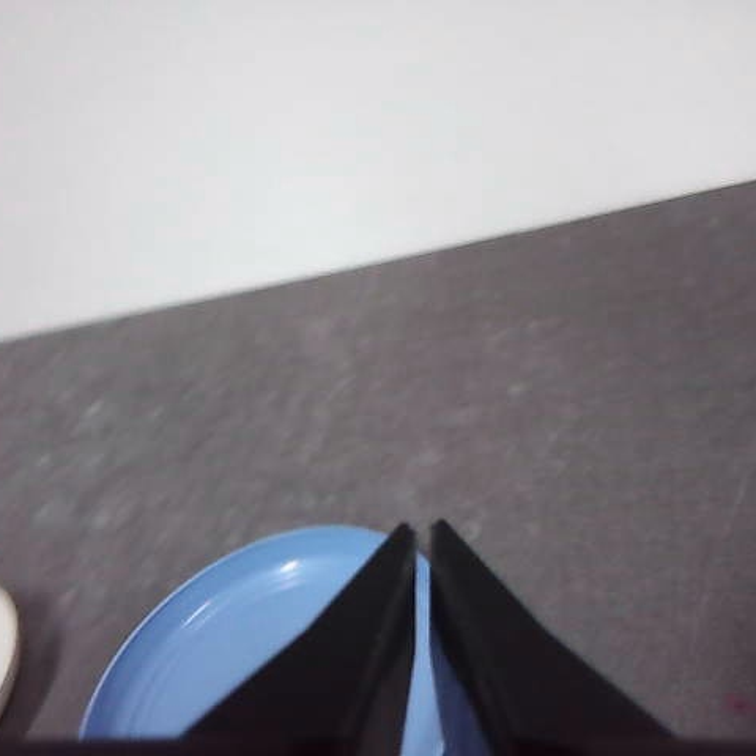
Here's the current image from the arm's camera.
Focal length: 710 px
how far is the blue plate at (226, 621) in front of gripper along the direction its pointing
Use cm.
23.2cm
Vertical offset of the blue plate w.r.t. gripper axis, gripper frame. Use cm.
21.2cm down
Does the blue plate lie on the left-hand or right-hand side of the gripper?
left
